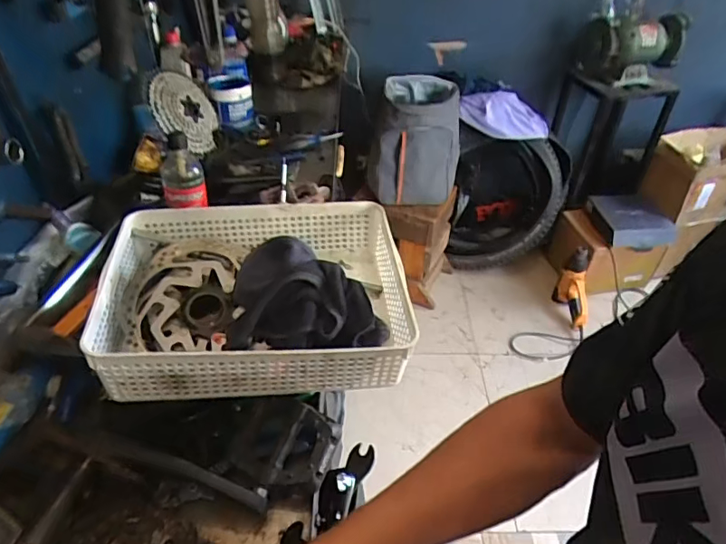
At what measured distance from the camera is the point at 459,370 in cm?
173.2

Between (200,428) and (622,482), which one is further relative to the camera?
(200,428)

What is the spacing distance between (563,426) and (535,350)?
4.929 ft

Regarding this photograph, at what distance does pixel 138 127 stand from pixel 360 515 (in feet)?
2.875

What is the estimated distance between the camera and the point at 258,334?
21.77 inches

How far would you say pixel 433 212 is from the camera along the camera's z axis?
1688mm

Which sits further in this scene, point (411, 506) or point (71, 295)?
point (71, 295)

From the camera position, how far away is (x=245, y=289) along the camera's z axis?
1.864 ft

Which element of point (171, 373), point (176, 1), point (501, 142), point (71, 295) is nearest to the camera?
point (171, 373)

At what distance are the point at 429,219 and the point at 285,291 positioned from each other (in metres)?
1.207

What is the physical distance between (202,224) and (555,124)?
5.138 ft

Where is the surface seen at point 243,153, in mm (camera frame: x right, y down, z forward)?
(-263, -260, 1121)

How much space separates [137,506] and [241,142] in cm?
79.2

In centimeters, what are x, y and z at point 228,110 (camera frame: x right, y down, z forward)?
(-29.9, -35.8, 113.7)

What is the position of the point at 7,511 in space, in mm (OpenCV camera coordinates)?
(-352, 238, 506)

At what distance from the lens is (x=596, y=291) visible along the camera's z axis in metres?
1.943

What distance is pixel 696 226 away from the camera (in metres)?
1.849

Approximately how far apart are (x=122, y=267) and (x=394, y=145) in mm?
1123

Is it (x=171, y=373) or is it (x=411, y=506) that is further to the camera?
(x=171, y=373)

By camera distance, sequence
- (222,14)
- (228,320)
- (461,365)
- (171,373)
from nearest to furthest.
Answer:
1. (171,373)
2. (228,320)
3. (222,14)
4. (461,365)

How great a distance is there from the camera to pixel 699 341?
9.51 inches

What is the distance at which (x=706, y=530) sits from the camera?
0.212 m

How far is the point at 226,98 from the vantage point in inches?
44.54
